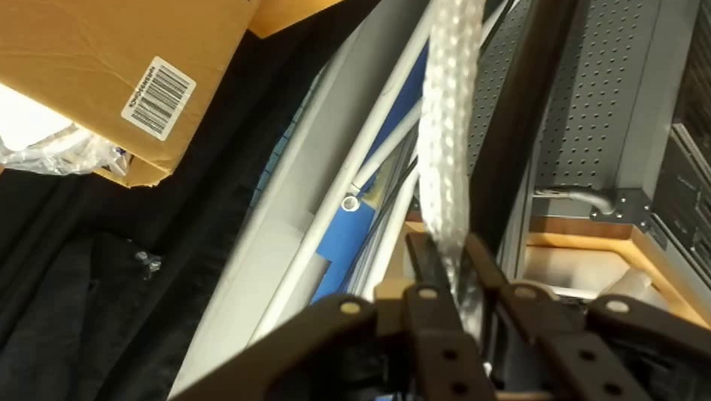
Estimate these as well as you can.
Q1. Compare the spot at [585, 35] with the spot at [650, 142]: which one is closer to the camera?
A1. The spot at [650, 142].

Q2. Identify whichever of the spot at [275, 115] and the spot at [467, 367] lies farther from the camera.
A2. The spot at [275, 115].

Q3. distance camera the spot at [332, 62]
A3. 126.9cm.

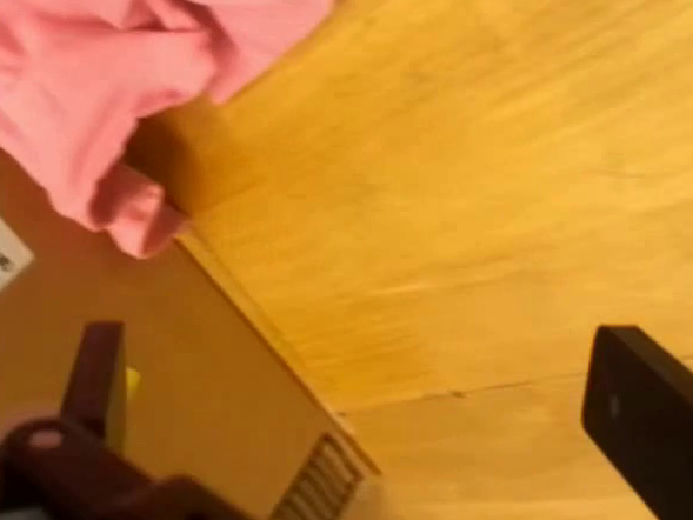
Q4. Identify whichever of the spot at [587, 264] and the spot at [531, 398] lies farther from the camera.
A4. The spot at [531, 398].

Q5. distance camera the spot at [95, 382]
A5. 13.0cm.

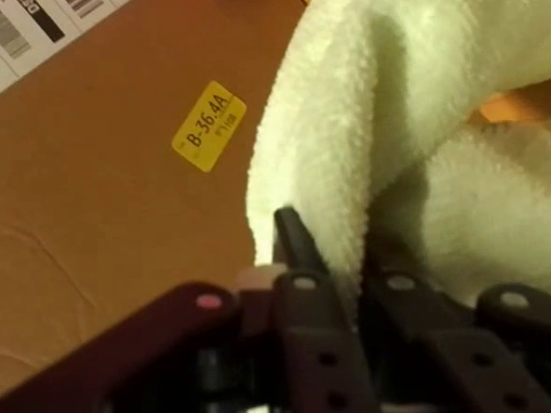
Q6. Identify whichever of the spot at [100, 4] and the spot at [343, 340] lies farther from the camera.
A6. The spot at [100, 4].

Q7. distance camera the spot at [234, 161]
A7. 36.5cm.

